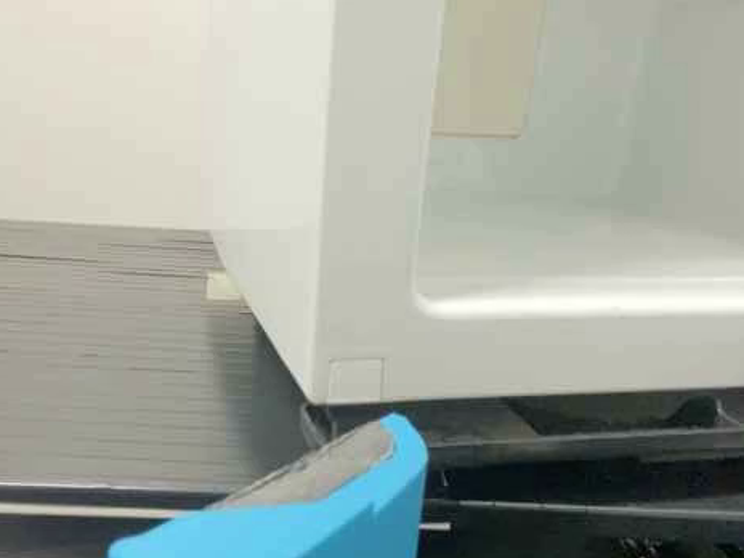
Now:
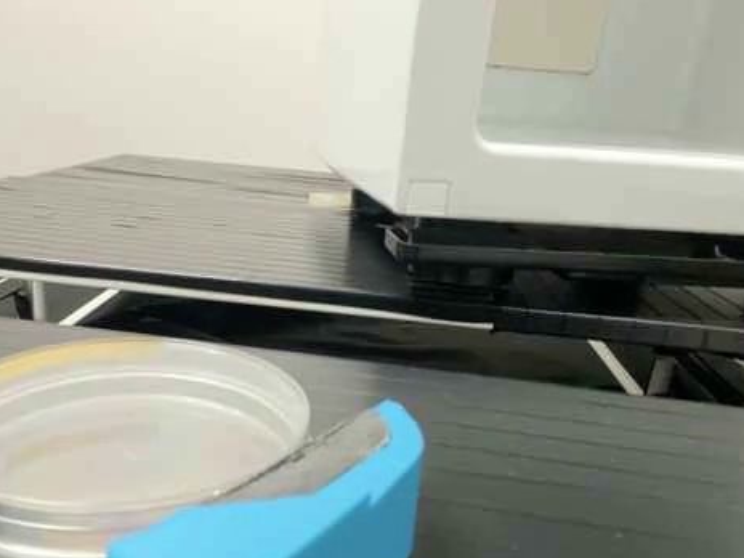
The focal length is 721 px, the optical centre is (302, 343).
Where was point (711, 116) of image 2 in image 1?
[646, 193]
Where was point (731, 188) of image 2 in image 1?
[732, 335]
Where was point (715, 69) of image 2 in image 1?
[646, 141]
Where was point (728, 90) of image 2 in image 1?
[664, 166]
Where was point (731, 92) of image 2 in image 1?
[668, 168]
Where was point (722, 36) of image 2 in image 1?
[650, 104]
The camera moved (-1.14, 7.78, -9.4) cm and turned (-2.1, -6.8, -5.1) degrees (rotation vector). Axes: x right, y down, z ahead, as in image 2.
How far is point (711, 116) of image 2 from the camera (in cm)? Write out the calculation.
In image 1: (646, 193)
Lens distortion: small
Without the rotation = (646, 193) rotated by (2.1, 6.8, 5.1) degrees = (776, 192)
Parallax in y = 192 - 116 = 76 px
Pixels from centre = 192 - 343 = -151 px
Depth = (focal length × move down - pixels from centre × move ahead) / parallax = (721 × 7.78 - (-151) × (-9.4)) / 76 = (5609.38 - 1419.4) / 76 = 4189.98 / 76 = 55.1 cm
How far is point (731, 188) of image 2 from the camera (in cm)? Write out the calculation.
In image 1: (732, 335)
Lens distortion: small
Without the rotation = (732, 335) rotated by (2.1, 6.8, 5.1) degrees = (858, 352)
Parallax in y = 352 - 188 = 164 px
Pixels from centre = 352 - 343 = 9 px
Depth = (focal length × move down - pixels from centre × move ahead) / parallax = (721 × 7.78 - 9 × (-9.4)) / 164 = (5609.38 - (-84.6)) / 164 = 5693.98 / 164 = 34.7 cm
